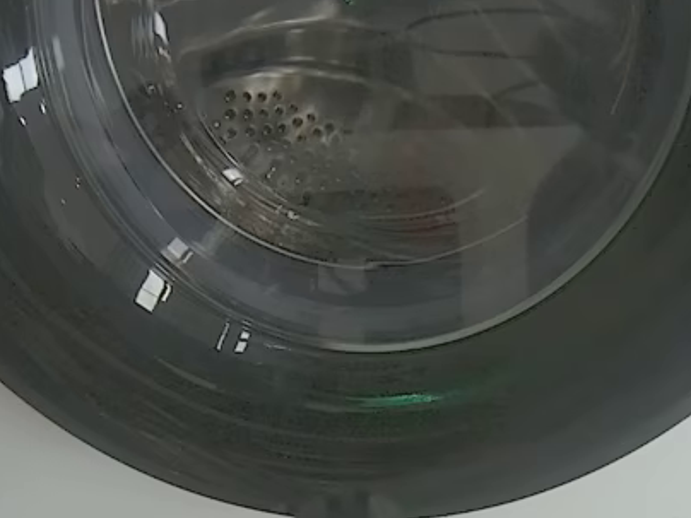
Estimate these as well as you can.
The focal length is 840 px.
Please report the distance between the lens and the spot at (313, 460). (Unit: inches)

17.1 in.

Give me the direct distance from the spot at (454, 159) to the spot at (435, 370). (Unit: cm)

10.8 cm.

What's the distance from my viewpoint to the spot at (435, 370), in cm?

43.0 cm.

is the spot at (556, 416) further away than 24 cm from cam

Yes.

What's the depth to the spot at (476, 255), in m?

0.442 m.

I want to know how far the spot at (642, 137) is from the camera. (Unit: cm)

40.2 cm.

